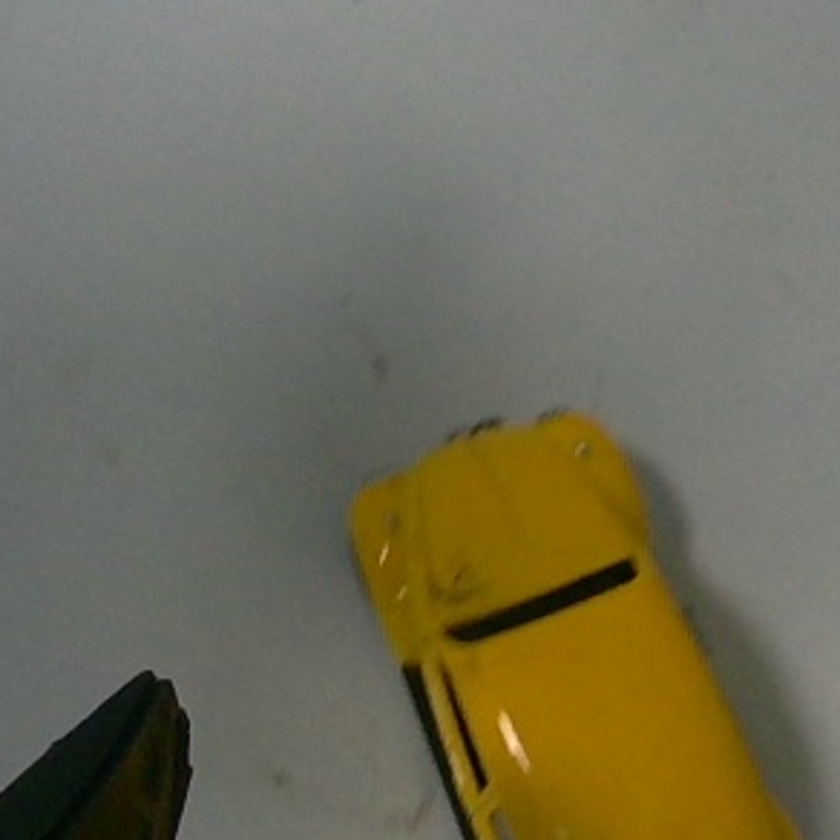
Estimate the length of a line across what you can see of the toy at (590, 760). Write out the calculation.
Actual size ≈ 4.5 cm
Endpoints: (456, 814), (726, 706)
Apparent size = √((726 - 456)² + (814 - 706)²) = 291 px
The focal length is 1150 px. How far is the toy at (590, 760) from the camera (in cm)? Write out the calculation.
Distance from the camera = focal length · actual size / apparent size = 1150 · 4.5 / 291 = 17.8 cm
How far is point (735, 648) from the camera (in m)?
0.20
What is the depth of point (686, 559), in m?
0.21
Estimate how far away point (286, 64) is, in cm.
25.4
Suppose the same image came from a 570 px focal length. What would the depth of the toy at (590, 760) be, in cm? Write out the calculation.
Distance from the camera = focal length · actual size / apparent size = 570 · 4.5 / 291 = 8.8 cm
